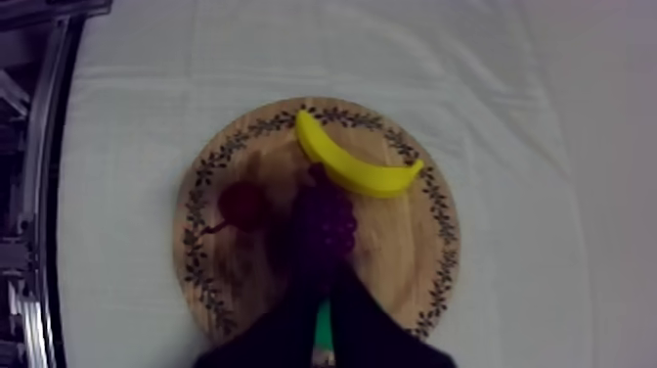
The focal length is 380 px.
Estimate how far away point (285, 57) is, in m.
0.418
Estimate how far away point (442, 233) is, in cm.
40.8
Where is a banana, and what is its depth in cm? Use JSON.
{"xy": [381, 182], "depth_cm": 38.1}
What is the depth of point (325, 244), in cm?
33.6
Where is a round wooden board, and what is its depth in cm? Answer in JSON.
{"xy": [405, 258], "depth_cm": 39.7}
